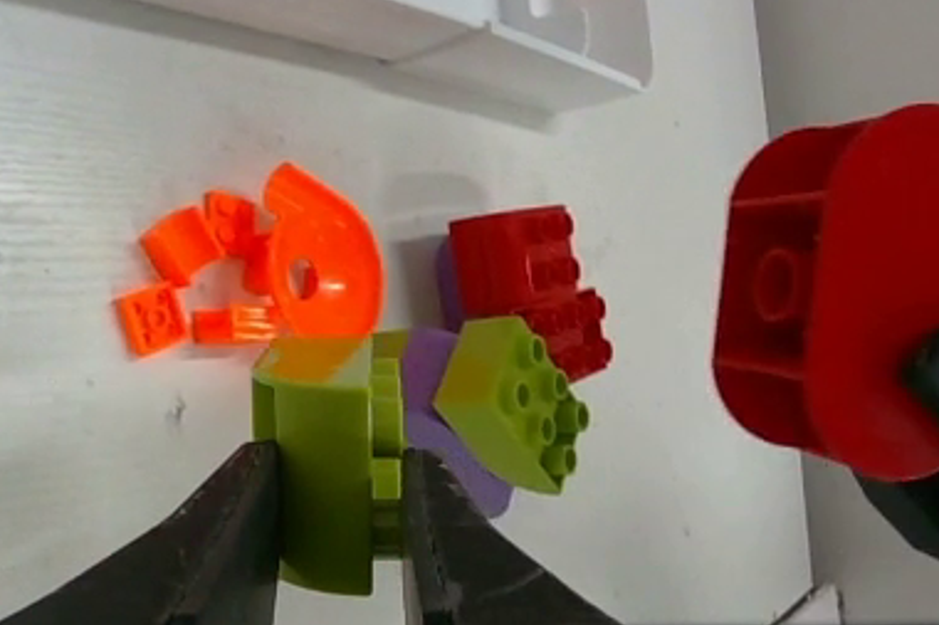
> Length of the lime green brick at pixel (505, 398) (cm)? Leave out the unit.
5.2
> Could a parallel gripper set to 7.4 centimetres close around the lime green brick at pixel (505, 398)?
yes
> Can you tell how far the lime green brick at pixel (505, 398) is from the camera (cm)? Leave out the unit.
26.7
